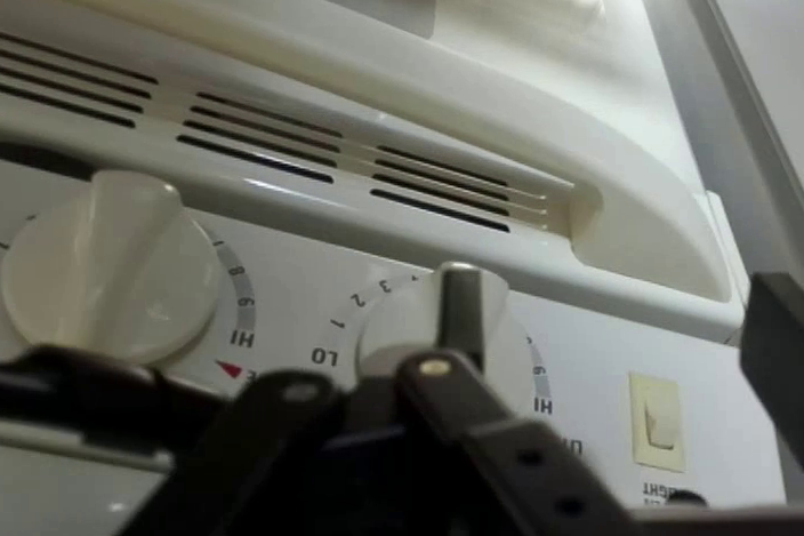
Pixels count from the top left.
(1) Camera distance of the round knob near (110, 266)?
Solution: 20.6 centimetres
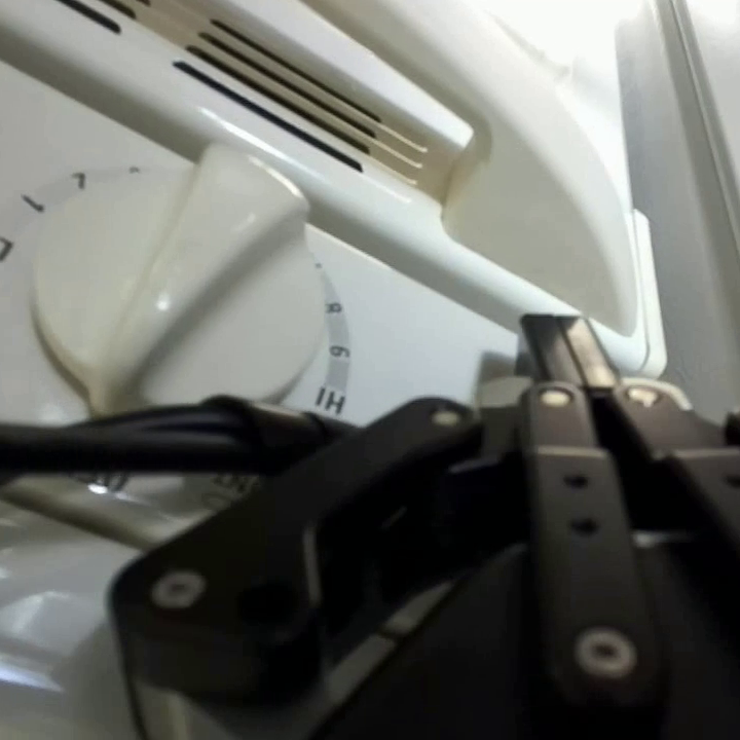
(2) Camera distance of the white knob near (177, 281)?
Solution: 13.1 centimetres
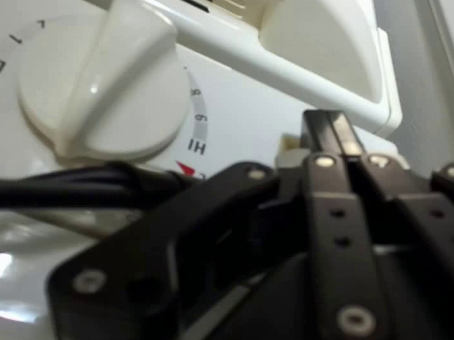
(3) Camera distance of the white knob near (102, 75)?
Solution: 13.8 centimetres
